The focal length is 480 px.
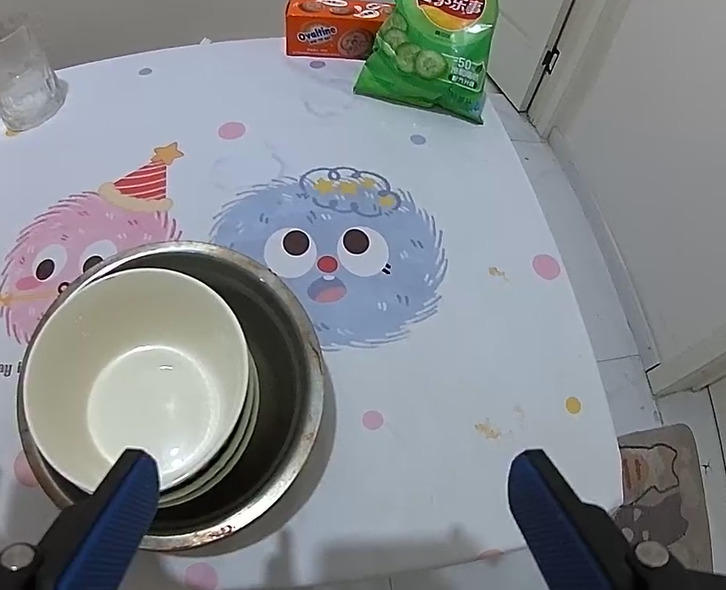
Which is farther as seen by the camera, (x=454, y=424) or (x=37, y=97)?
(x=37, y=97)

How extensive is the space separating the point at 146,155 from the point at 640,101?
3.864 feet

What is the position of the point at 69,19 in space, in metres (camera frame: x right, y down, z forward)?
(-0.664, -0.661, 0.838)

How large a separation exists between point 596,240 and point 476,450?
121.7 cm

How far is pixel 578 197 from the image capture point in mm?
1378

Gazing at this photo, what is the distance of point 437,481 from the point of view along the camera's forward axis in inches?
11.13

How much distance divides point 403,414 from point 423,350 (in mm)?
47

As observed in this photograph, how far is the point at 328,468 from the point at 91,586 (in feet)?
0.735

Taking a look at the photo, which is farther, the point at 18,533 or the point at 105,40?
the point at 105,40

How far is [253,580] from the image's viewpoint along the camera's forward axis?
24.1 centimetres

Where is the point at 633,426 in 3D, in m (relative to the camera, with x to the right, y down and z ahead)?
(0.687, 0.317, 1.046)

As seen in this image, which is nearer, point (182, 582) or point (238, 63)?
point (182, 582)

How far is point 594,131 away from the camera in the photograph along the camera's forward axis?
1257mm

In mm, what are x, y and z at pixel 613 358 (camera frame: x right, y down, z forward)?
(656, 155, 1134)

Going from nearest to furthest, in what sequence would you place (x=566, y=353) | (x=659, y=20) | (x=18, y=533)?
(x=18, y=533)
(x=566, y=353)
(x=659, y=20)

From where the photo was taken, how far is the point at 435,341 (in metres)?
0.329

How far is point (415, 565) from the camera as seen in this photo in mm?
256

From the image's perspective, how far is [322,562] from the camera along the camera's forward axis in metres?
0.251

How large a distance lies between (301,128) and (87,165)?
0.656 feet

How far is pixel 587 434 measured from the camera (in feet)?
1.010

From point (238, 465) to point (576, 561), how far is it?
0.212 meters

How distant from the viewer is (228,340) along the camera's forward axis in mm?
223

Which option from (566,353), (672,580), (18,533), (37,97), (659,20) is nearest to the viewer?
(672,580)
